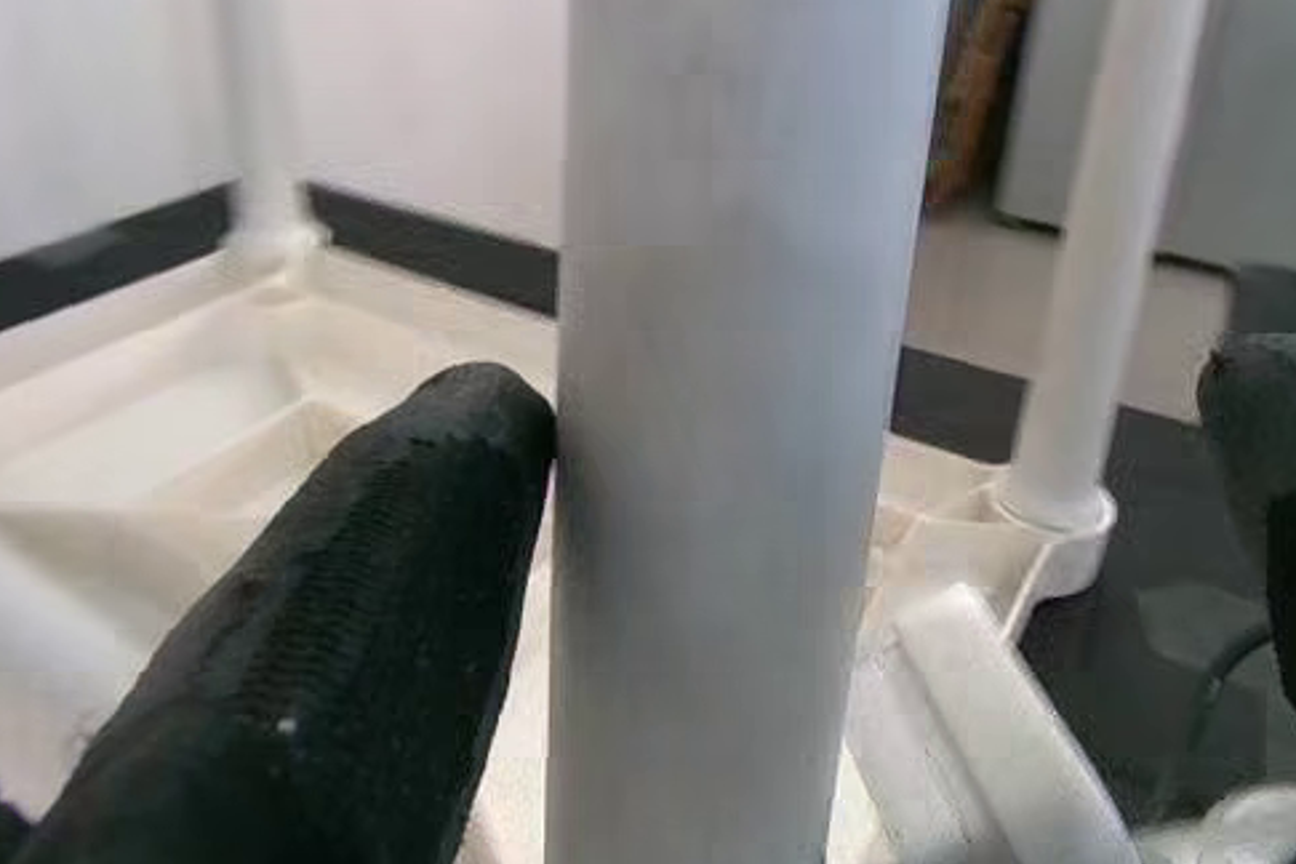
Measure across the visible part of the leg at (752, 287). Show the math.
Actual size ~ 2.8 cm
Edges: (560, 280), (907, 293)
Size in the image = sqrt((907 - 560)**2 + (293 - 280)**2) = 347 px
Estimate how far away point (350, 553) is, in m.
0.07
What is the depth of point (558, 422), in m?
0.09
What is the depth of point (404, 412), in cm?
8.3
